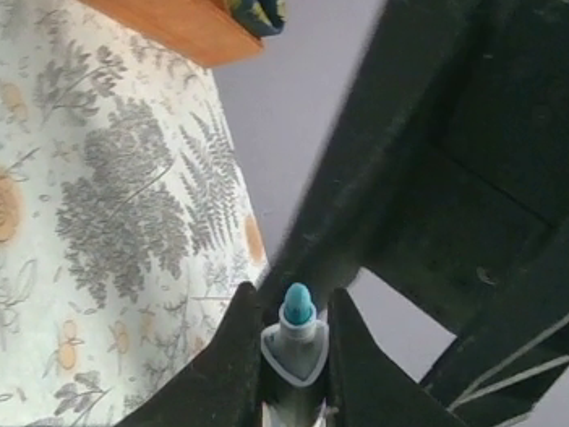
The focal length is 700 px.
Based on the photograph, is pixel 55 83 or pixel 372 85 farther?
pixel 55 83

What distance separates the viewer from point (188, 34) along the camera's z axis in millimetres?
456

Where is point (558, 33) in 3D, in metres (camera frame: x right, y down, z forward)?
(0.062, -0.040, 0.153)

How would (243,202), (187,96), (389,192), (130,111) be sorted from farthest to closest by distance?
(243,202) > (187,96) > (130,111) > (389,192)

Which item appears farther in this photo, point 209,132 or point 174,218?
point 209,132

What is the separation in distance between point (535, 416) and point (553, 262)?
597 millimetres

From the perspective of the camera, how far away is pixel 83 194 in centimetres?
32.4

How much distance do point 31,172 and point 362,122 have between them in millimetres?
172

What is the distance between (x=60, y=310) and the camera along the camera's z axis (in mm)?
284

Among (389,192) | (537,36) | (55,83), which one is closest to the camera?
(537,36)

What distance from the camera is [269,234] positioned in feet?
2.078

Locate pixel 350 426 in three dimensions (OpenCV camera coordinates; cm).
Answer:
(0.8, 2.4, 7.9)

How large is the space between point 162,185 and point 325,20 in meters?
0.271

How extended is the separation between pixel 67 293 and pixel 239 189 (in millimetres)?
285

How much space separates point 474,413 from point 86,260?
0.192 meters

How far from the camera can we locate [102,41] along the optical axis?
0.379m

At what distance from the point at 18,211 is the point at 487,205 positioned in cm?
18.1

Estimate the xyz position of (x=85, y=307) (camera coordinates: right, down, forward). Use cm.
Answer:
(-8.5, 4.0, 30.2)

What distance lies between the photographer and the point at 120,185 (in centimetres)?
36.3

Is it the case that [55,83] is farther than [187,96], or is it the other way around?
[187,96]

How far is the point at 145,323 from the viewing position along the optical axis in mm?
356

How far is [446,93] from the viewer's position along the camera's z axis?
0.543 ft

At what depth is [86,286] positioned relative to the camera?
308 mm
